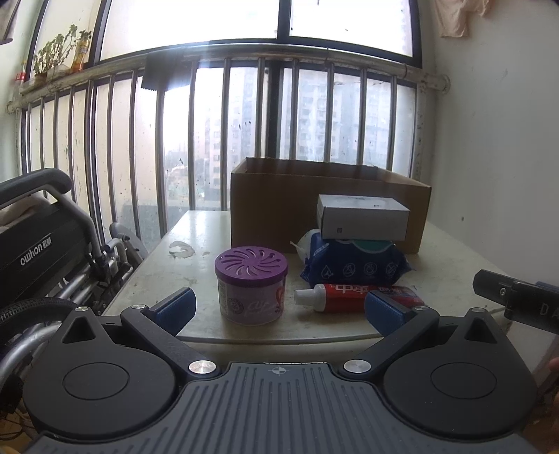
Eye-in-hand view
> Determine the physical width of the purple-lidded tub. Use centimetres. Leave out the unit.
6
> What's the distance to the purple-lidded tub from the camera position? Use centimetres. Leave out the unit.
21
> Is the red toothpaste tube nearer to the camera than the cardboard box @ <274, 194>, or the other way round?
red toothpaste tube
